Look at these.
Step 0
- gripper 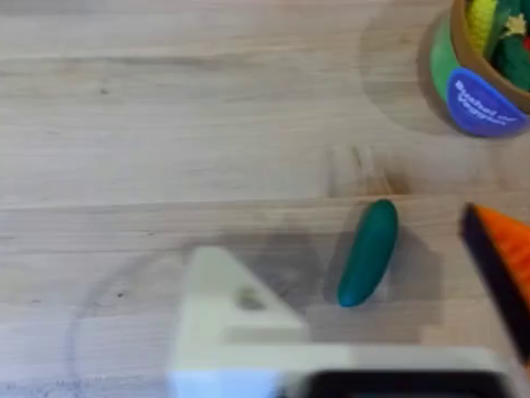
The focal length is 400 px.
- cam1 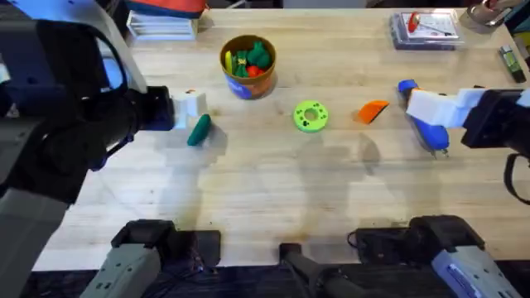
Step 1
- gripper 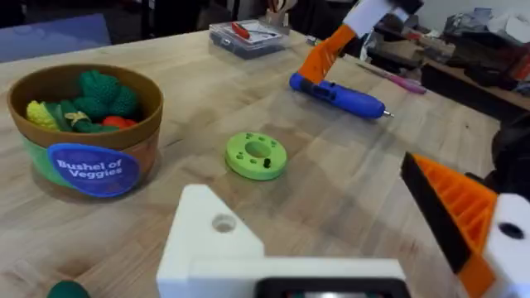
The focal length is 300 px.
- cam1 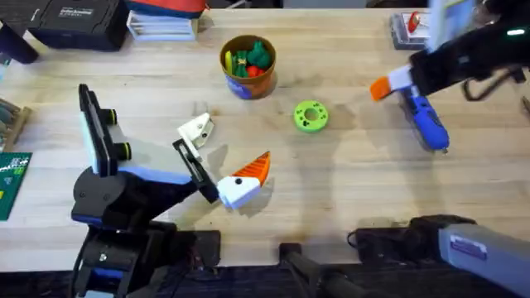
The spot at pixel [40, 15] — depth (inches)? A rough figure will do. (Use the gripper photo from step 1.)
roughly 103 in
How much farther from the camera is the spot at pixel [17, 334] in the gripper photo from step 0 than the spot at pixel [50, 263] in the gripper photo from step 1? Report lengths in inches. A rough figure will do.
3 in
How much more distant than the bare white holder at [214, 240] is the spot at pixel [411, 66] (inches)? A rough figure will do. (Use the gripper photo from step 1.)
roughly 52 in
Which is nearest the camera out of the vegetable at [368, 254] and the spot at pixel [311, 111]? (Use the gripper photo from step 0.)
the vegetable at [368, 254]
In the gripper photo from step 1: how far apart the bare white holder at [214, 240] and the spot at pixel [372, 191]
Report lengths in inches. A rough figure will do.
roughly 15 in
